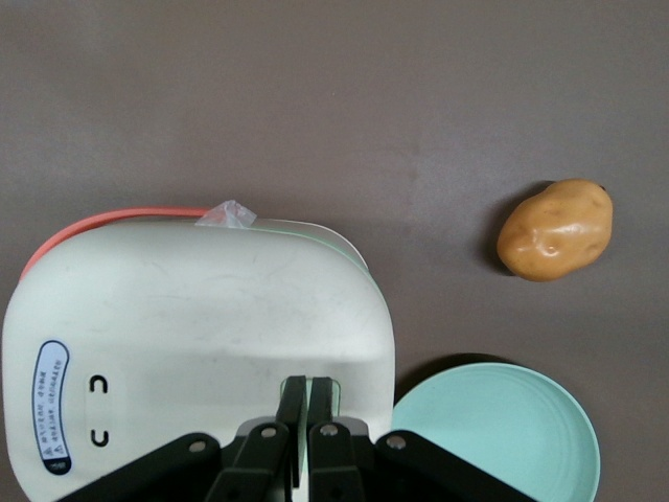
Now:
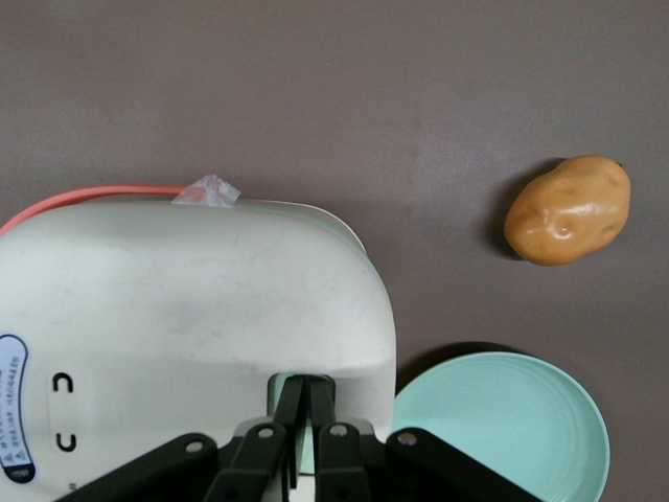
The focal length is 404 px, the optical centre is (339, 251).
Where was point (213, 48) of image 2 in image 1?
[227, 79]
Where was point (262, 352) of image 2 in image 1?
[276, 358]
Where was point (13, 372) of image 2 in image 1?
[55, 374]
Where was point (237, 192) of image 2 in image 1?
[254, 216]
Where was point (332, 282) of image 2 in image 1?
[338, 296]
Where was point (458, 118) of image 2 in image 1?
[453, 144]
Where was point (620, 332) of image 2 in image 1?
[608, 344]
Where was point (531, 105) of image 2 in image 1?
[521, 131]
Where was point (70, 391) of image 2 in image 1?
[105, 392]
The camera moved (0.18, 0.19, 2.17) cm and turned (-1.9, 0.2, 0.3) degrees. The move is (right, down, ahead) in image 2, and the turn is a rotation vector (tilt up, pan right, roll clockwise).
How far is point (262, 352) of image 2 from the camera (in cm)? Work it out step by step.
In image 1: (276, 358)
Lens distortion: small
Without the rotation = (276, 358) rotated by (1.9, -0.2, -0.3) degrees = (276, 344)
Shift in x = 276 - 262 = 14 px
Pixels from centre = 276 - 339 = -63 px
Depth = (focal length * move right - pixels from centre * move ahead) / shift = (404 * 0.18 - (-63) * 2.17) / 14 = (72.72 - (-136.71)) / 14 = 209.43 / 14 = 15.0 cm
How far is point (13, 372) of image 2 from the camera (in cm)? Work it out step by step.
In image 1: (55, 374)
Lens distortion: small
Without the rotation = (55, 374) rotated by (1.9, -0.2, -0.3) degrees = (56, 361)
Shift in x = 56 - 13 = 43 px
Pixels from centre = 56 - 339 = -283 px
Depth = (focal length * move right - pixels from centre * move ahead) / shift = (404 * 0.18 - (-283) * 2.17) / 43 = (72.72 - (-614.11)) / 43 = 686.83 / 43 = 16.0 cm
